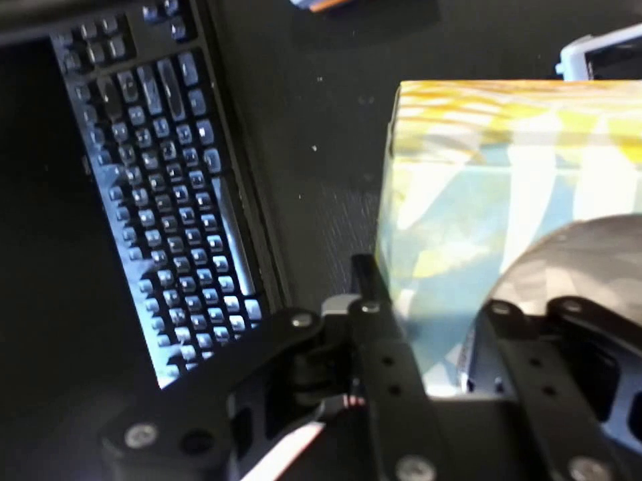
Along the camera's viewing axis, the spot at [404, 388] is 91 mm out.
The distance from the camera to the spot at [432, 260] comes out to 133 mm.
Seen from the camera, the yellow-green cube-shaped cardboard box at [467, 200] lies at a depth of 126 mm.
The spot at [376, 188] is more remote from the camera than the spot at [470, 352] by 279 mm.
